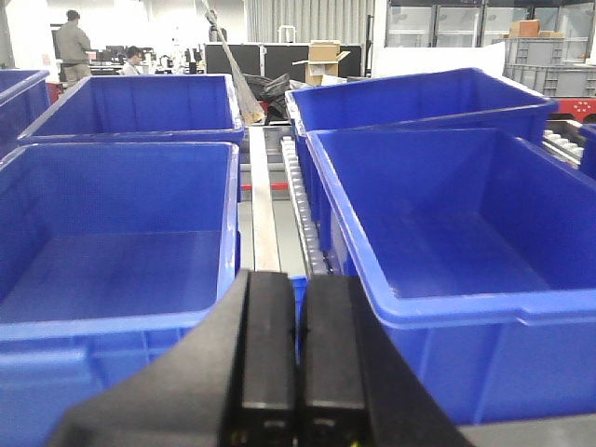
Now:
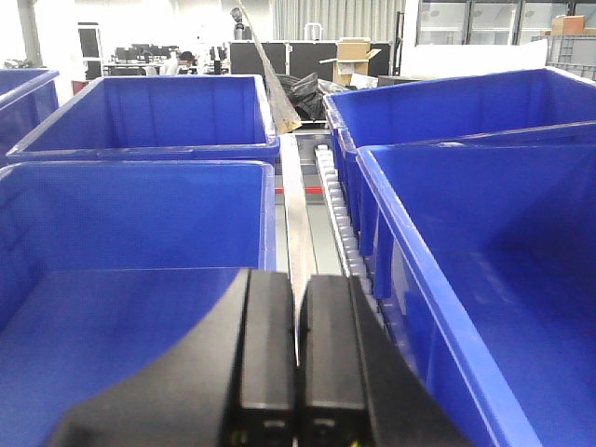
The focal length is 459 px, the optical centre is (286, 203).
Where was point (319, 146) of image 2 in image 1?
[284, 137]
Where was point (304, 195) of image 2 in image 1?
[268, 177]
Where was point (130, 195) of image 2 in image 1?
[121, 170]
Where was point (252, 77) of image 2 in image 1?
[223, 76]
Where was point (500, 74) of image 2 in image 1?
[434, 73]
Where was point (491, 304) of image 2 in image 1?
[411, 253]
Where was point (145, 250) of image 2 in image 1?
[134, 217]
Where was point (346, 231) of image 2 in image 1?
[303, 204]
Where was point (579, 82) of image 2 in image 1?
[496, 79]
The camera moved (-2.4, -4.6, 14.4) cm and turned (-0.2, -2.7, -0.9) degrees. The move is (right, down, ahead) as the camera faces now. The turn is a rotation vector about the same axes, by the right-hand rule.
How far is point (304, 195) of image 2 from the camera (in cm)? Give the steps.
Same point in image 1: (268, 177)
Lens distortion: small
With the camera's turn undone = (268, 177) rotated by (0.2, 2.7, 0.9) degrees = (290, 175)
Shift in y = 175 − 195 = -20 px
Pixels from centre = 175 − 203 = -28 px
Depth = (focal length × move down − pixels from centre × move ahead) / shift = (459 × (-4.6) − (-28) × 14.4) / (-20) = (-2111.4 − (-403.2)) / (-20) = -1708.2 / (-20) = 85.4 cm
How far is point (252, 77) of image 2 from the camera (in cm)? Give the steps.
Same point in image 1: (223, 76)
Lens distortion: small
With the camera's turn undone = (223, 76) rotated by (0.2, 2.7, 0.9) degrees = (247, 74)
Shift in x = 247 − 252 = -5 px, too small to triangulate
Depth by eye ≈ 101.9 cm
